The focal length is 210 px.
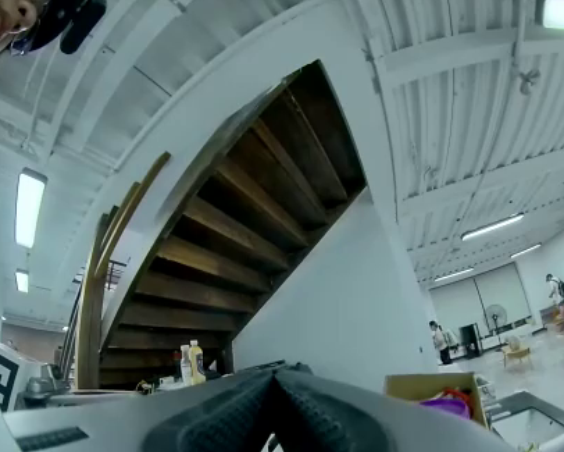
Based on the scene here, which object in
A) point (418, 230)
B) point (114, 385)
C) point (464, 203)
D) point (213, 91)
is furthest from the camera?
point (418, 230)

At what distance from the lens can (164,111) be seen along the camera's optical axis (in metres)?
1.032

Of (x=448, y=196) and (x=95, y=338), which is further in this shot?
(x=448, y=196)

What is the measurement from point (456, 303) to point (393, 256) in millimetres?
5476

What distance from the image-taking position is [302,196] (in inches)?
63.91

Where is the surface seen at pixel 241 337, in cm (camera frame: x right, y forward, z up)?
(-43.7, 196.6, -115.4)

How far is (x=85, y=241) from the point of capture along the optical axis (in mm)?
1813

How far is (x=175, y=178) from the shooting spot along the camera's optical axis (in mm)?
1433

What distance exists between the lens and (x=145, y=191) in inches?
49.71

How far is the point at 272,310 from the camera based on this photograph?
6.369ft

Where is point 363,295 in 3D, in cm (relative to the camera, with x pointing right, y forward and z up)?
(70.6, 166.4, -57.7)

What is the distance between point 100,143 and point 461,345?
901.8 cm

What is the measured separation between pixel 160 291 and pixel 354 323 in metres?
1.536

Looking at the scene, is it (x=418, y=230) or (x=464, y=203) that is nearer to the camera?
(x=464, y=203)

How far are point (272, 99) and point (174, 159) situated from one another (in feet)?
2.370

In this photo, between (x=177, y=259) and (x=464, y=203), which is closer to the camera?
(x=177, y=259)

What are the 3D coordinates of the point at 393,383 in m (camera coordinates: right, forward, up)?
(0.684, 0.937, -0.901)

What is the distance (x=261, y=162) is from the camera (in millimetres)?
1288

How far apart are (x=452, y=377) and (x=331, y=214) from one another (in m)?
1.627

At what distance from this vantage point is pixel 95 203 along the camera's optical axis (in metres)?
1.501

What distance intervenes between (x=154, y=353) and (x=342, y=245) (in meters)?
2.018

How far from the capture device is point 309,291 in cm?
187.4

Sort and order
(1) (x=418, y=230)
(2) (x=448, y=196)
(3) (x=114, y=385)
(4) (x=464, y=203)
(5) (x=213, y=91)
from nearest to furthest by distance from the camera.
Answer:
(5) (x=213, y=91) → (3) (x=114, y=385) → (2) (x=448, y=196) → (4) (x=464, y=203) → (1) (x=418, y=230)
